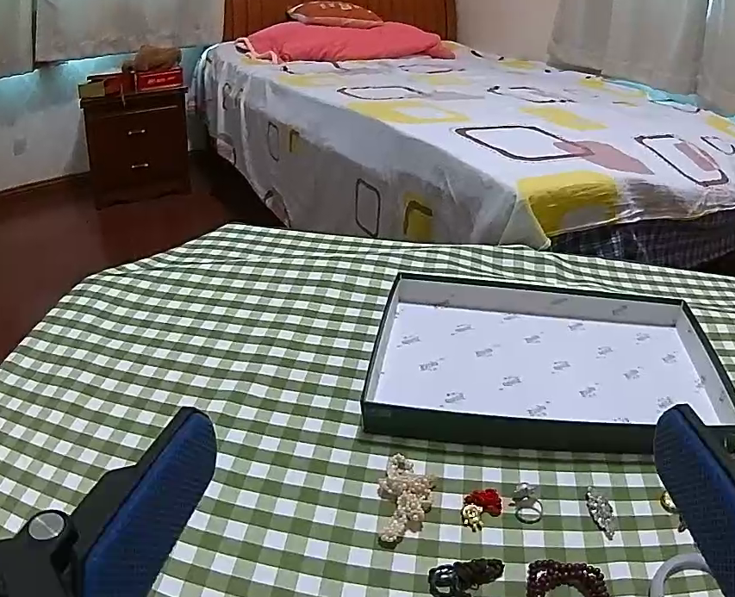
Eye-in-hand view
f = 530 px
In the comparison between pixel x=430, y=42 and pixel x=644, y=355, the closer to the camera is pixel x=644, y=355.
Out of pixel x=238, y=87 and pixel x=505, y=111, the one further from the camera is pixel x=238, y=87.
Relative to the camera, pixel x=217, y=328 sits at a depth of 536 millimeters.
